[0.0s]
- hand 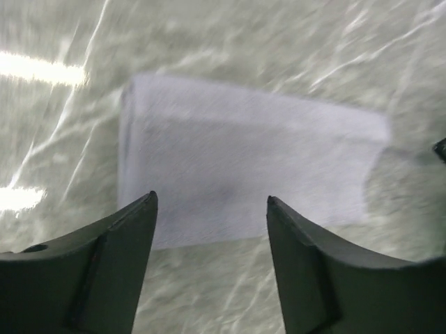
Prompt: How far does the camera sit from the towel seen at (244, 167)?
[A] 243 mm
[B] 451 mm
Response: [A] 243 mm

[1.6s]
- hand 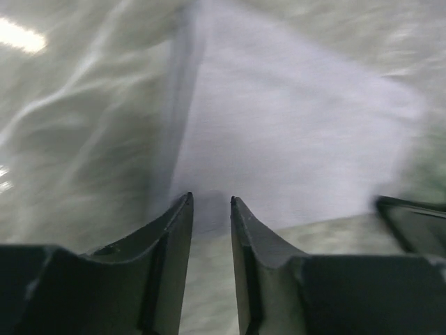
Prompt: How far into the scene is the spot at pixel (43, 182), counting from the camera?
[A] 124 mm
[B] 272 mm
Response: [A] 124 mm

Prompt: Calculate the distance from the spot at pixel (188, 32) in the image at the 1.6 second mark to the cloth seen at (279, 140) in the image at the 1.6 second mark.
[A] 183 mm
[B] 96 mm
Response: [B] 96 mm

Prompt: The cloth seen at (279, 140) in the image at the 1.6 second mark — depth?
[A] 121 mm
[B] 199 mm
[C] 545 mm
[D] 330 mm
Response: [B] 199 mm

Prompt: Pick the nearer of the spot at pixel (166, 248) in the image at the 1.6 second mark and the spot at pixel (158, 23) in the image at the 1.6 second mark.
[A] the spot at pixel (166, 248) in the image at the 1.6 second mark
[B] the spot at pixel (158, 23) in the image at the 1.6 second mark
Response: [A] the spot at pixel (166, 248) in the image at the 1.6 second mark

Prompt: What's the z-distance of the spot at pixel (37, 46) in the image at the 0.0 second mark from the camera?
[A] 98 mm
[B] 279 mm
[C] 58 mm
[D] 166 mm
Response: [D] 166 mm

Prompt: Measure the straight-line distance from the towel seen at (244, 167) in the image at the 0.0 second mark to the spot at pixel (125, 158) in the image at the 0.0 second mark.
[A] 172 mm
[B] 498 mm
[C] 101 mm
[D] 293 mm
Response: [C] 101 mm

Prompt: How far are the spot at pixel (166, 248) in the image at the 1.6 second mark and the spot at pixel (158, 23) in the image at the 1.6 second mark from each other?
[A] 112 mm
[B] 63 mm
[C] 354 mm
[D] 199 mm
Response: [A] 112 mm

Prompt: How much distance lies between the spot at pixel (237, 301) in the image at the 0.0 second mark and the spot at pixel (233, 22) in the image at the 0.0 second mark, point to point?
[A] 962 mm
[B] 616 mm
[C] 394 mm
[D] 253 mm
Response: [D] 253 mm

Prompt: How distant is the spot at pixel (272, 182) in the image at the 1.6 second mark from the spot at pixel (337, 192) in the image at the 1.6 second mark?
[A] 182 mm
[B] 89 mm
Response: [B] 89 mm

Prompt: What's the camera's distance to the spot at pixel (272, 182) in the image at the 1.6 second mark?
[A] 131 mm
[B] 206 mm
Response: [B] 206 mm

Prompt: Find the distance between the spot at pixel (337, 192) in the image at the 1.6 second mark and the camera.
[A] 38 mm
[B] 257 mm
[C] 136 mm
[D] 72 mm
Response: [B] 257 mm

